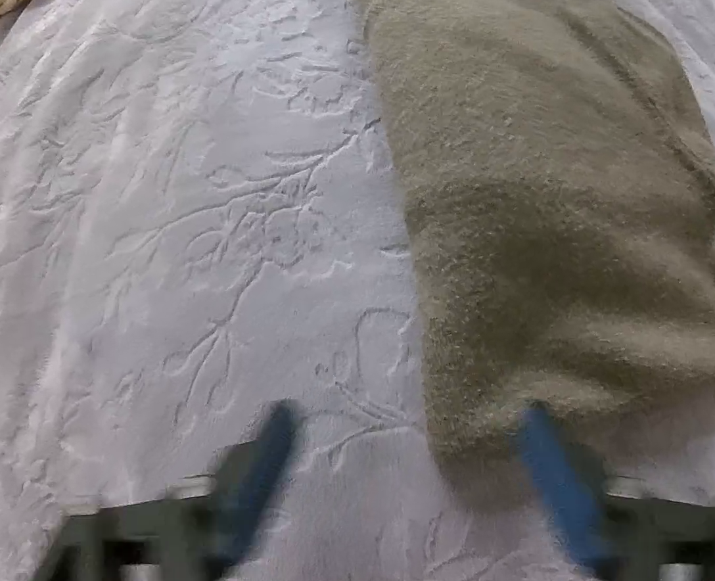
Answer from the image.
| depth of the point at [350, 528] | 15 centimetres |
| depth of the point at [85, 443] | 16 centimetres |
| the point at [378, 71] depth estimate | 17 centimetres |
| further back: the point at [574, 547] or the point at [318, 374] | The point at [318, 374] |
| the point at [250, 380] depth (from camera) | 17 centimetres |
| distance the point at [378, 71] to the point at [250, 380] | 15 centimetres |
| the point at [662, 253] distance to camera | 15 centimetres |
